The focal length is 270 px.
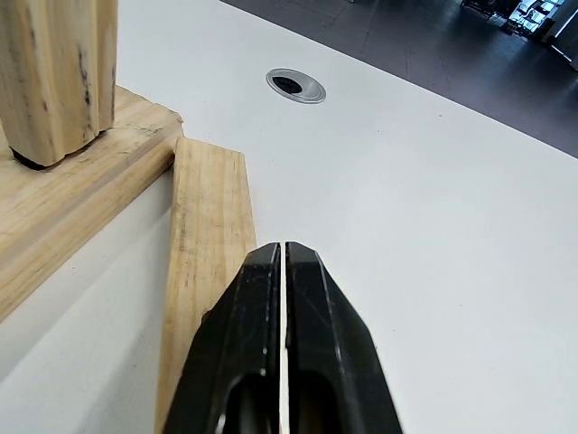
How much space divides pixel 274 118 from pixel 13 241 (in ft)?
0.728

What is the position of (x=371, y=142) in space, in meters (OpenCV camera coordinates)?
(0.092, -0.098, 0.294)

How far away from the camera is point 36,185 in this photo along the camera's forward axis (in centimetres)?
12.0

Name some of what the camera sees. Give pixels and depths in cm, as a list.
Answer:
- round metal grommet (296,85): 32.3 cm

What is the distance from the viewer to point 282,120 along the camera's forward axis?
27.2 centimetres

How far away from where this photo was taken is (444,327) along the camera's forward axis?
17.9cm

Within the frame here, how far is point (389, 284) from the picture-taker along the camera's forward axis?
0.189 meters

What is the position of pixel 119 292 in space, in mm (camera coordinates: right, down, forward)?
(-83, 29, 138)

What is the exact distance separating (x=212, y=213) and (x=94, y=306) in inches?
2.81

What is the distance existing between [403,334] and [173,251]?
0.464 feet

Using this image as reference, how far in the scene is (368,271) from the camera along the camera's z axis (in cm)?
19.1

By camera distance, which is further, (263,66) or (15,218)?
(263,66)

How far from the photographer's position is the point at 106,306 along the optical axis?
13.3 cm

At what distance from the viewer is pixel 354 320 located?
0.063 meters

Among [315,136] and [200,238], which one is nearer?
[200,238]

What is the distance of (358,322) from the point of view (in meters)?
0.063

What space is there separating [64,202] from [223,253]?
72 mm
